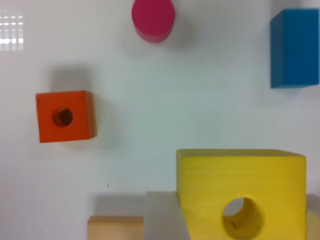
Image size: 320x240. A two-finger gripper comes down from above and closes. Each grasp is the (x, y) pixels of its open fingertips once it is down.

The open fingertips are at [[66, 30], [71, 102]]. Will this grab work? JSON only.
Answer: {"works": false, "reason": "finger_hits_object"}

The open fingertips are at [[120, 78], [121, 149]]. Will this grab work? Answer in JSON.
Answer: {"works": false, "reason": "misses"}

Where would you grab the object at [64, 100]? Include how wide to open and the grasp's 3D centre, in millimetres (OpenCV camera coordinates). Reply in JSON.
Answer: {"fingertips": [[35, 119], [106, 113]], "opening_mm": 65, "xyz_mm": [-83, -3, 283]}

